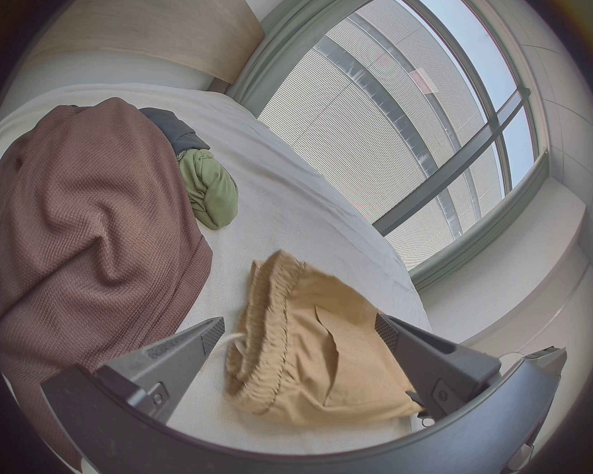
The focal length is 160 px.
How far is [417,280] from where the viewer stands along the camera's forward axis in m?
1.53

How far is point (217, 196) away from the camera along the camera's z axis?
7.86 inches

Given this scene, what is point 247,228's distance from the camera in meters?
0.25

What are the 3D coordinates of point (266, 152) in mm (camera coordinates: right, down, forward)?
(-104, -299, 528)

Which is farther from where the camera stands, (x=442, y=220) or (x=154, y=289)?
(x=442, y=220)

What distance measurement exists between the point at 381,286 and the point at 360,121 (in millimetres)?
1075

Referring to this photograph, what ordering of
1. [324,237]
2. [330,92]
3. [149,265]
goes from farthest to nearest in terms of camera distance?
1. [330,92]
2. [324,237]
3. [149,265]

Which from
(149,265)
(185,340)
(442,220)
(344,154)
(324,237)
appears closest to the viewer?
(185,340)

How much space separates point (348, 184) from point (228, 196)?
119.6 centimetres

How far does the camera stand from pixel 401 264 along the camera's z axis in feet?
3.90

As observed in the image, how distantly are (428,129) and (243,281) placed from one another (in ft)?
5.20

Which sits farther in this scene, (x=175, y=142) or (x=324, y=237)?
(x=324, y=237)

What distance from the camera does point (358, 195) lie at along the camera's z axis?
4.220ft

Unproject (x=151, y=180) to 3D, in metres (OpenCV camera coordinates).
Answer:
(-0.145, -0.057, 0.123)

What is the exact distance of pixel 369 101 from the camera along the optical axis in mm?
844

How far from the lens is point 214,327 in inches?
3.00

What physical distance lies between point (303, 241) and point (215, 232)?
7.33 inches

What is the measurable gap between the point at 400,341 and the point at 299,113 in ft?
4.05

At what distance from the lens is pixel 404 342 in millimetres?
60

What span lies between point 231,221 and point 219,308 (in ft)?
0.41

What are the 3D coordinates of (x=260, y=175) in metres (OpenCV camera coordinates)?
(-0.089, -0.153, 0.382)

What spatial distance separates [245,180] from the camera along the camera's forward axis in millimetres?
326
